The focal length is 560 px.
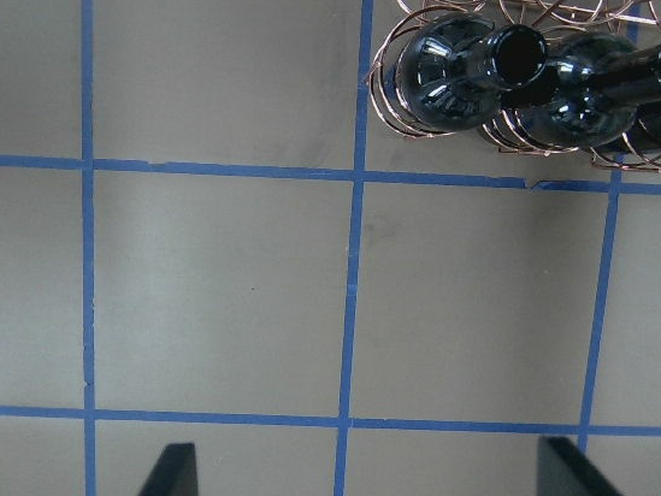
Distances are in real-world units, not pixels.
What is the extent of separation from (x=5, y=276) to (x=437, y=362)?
1.347 feet

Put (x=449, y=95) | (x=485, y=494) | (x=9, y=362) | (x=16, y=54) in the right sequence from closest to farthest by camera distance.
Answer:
1. (x=449, y=95)
2. (x=16, y=54)
3. (x=9, y=362)
4. (x=485, y=494)

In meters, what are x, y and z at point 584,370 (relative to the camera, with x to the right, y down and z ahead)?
(0.244, 0.118, 0.543)

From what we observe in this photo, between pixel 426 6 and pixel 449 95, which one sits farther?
pixel 426 6

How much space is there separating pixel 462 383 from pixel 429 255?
0.130m

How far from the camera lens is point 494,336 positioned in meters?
0.534

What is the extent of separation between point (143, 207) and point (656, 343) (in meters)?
0.500

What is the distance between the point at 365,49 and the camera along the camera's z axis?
1.606ft

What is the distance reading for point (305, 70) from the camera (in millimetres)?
490

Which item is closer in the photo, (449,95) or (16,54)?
(449,95)

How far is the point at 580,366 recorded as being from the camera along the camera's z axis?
542 mm

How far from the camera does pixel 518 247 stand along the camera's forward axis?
52.2 centimetres

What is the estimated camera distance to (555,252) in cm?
52.4

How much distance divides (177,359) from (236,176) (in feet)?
0.596

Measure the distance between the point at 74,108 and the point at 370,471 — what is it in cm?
43.7

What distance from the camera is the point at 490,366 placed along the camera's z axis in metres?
0.539

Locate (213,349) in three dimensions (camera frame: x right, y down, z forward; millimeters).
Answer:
(-110, 96, 527)

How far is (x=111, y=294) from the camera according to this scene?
0.516m

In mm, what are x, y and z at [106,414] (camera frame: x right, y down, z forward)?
(-215, 160, 534)

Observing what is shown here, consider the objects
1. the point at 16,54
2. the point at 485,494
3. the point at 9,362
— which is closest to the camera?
the point at 16,54

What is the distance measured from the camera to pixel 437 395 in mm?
541

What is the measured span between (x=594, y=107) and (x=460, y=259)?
0.219 m
